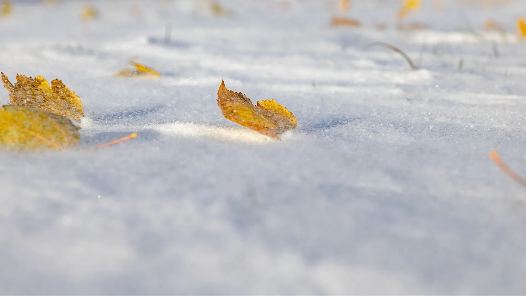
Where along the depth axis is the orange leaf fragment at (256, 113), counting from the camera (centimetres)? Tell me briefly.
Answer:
The orange leaf fragment at (256, 113) has a depth from the camera of 36.1 centimeters.
